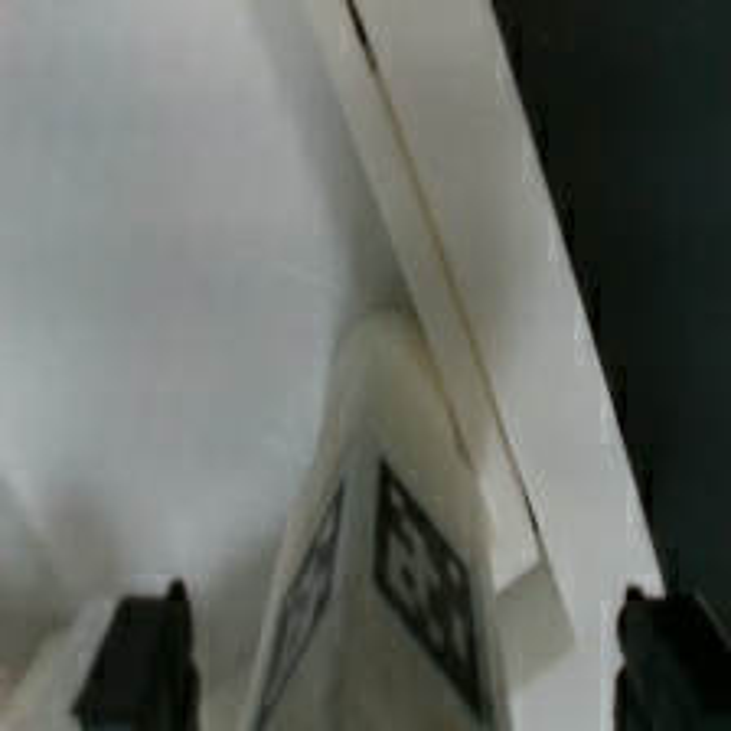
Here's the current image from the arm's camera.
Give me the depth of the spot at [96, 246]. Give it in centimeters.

13.6 centimeters

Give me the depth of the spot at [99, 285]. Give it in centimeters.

13.9 centimeters

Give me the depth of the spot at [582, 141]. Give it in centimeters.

12.5 centimeters

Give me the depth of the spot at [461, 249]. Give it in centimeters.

10.4 centimeters

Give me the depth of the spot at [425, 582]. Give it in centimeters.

7.8 centimeters

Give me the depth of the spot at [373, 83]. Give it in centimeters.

9.8 centimeters

